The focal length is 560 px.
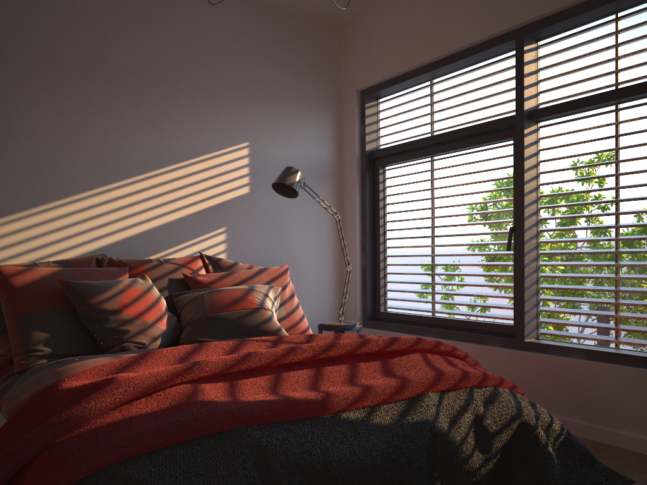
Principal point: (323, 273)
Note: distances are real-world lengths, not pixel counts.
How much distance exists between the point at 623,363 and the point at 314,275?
7.80 ft

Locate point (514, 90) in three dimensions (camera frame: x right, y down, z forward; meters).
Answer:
(1.21, -1.15, 3.53)

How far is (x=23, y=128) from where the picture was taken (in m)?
3.33

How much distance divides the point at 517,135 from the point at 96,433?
9.34 feet

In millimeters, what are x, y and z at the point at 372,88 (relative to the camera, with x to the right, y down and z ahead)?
(390, -1475, 4453)

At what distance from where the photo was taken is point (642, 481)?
95.3 inches

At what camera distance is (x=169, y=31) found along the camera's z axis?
384cm

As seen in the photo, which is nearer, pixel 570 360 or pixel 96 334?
pixel 96 334

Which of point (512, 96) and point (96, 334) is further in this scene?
point (512, 96)

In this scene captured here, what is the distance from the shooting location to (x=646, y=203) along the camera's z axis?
2900 mm

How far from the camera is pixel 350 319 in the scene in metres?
4.67

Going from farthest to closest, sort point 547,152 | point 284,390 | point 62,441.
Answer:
point 547,152 → point 284,390 → point 62,441

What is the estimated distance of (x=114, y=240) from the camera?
144 inches

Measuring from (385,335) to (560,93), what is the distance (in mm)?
2065

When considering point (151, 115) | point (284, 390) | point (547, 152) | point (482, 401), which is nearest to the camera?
point (284, 390)

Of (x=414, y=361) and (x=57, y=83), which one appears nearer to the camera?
(x=414, y=361)

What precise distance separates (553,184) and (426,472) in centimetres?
206

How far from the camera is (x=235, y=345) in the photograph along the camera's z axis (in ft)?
7.66

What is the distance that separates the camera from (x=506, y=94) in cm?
358

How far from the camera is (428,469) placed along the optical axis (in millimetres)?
2040

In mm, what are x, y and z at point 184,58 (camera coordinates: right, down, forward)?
(-972, -1500, 3903)

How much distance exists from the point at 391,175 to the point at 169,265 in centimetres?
193

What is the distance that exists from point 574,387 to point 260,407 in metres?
2.04
